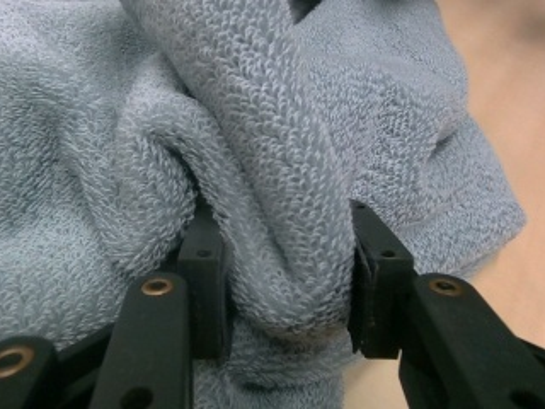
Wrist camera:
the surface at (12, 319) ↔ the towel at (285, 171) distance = 72 millimeters
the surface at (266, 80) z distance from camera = 78 millimeters
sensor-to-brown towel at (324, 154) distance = not in the image
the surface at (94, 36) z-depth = 131 millimeters
